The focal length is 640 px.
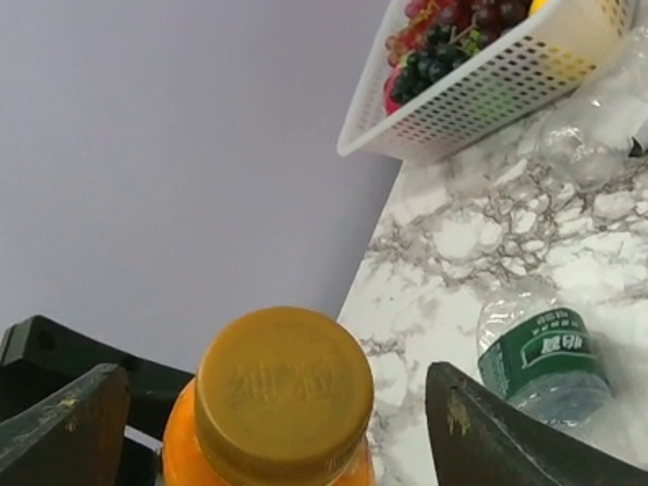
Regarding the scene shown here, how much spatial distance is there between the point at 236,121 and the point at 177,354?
29.4 centimetres

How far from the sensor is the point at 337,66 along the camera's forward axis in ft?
2.840

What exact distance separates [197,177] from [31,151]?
18.7 centimetres

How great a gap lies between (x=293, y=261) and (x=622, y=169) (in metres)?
0.431

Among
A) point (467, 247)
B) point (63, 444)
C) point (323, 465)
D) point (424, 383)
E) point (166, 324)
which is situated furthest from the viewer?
point (166, 324)

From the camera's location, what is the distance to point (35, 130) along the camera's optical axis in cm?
71.4

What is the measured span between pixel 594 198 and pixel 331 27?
48.5cm

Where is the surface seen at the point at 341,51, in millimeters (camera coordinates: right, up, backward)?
(22, 250, -869)

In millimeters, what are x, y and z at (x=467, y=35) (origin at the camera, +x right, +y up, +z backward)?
(129, 186, -600)

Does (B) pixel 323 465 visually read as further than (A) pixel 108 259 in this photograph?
No

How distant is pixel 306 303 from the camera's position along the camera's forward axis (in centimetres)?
82.8

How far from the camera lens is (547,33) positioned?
50.7 centimetres

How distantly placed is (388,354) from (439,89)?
261 millimetres

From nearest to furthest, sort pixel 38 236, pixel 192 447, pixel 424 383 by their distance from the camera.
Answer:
pixel 192 447 → pixel 424 383 → pixel 38 236

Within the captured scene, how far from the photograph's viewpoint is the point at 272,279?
811 mm

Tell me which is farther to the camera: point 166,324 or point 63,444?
point 166,324

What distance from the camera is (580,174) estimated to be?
0.510 m

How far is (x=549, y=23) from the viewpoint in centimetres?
49.6

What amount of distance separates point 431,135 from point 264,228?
244 mm

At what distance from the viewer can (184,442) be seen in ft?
0.546

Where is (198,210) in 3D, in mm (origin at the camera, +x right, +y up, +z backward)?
(-152, 39, -780)

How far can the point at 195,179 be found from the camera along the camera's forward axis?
78.2 cm

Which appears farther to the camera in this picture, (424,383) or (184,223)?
(184,223)
